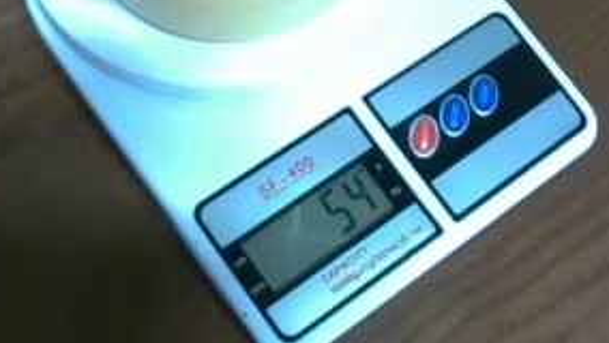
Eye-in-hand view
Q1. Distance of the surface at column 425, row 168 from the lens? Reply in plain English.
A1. Roughly 24.8 centimeters.

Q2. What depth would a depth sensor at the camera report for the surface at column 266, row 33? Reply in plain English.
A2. It's about 23.6 centimeters away.

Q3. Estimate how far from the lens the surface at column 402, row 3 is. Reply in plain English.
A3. I'd estimate 26.8 centimeters.

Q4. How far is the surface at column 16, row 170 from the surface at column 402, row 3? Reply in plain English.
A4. That's roughly 15.7 centimeters.

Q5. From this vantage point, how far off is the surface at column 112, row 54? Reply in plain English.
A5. That's 23.8 centimeters.

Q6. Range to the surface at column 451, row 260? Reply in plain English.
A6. Maybe 25.3 centimeters.

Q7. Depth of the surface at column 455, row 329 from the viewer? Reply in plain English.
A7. About 24.3 centimeters from the camera.

